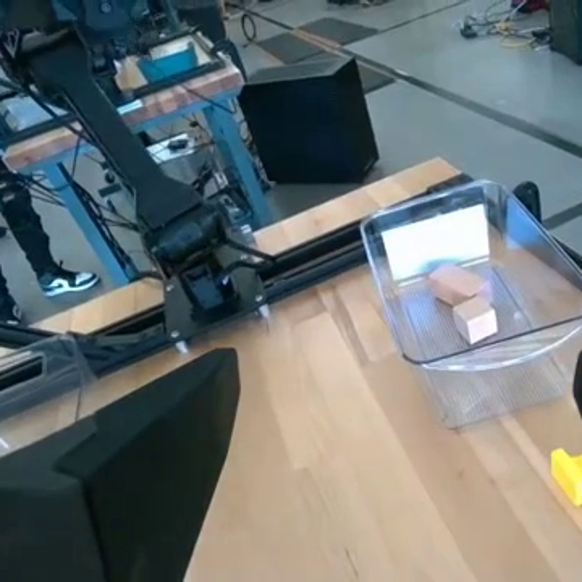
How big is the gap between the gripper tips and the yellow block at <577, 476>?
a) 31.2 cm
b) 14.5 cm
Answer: a
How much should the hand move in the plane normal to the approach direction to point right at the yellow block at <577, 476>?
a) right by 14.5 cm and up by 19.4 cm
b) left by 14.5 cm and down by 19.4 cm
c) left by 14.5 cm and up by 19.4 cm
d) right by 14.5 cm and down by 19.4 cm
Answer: d
